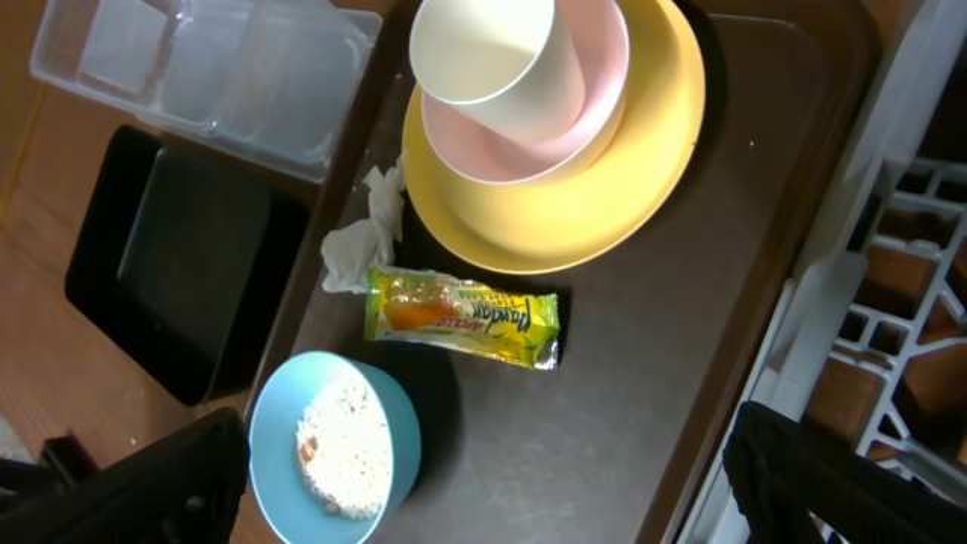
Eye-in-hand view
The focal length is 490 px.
<question>Determine whether the green-and-yellow wrapper is down or up from the white cup in the image.</question>
<answer>Down.</answer>
<question>Based on the image, should the gripper go left or right to retreat from the green-and-yellow wrapper?</question>
<answer>Right.</answer>
<question>Assess: does a 10 cm forward motion of the gripper leave the fingertips short of the green-and-yellow wrapper?</question>
<answer>Yes.</answer>
<question>Hey, in this wrist-cam shot, is the pale pink bowl at <481, 156> down or up from the green-and-yellow wrapper?</question>
<answer>Up.</answer>
